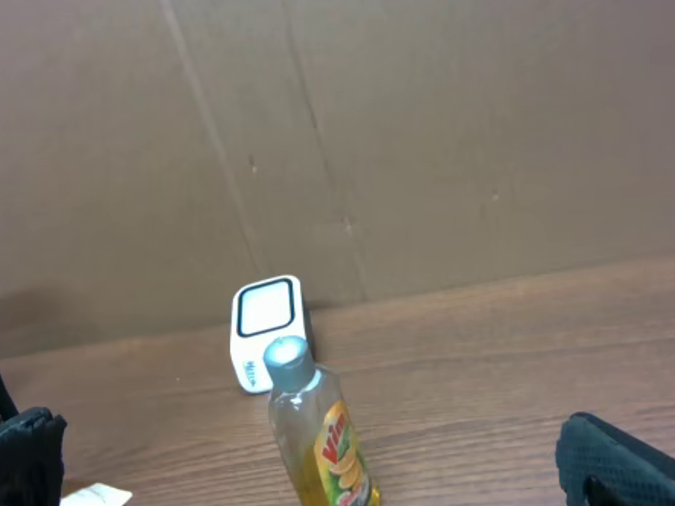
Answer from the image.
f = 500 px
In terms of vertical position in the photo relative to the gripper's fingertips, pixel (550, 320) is further up.
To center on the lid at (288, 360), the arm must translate left.
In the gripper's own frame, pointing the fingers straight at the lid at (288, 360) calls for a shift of 2.3 cm to the left and 12.1 cm down.
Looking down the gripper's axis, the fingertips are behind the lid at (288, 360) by 18.7 cm.
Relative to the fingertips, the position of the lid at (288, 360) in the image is higher.
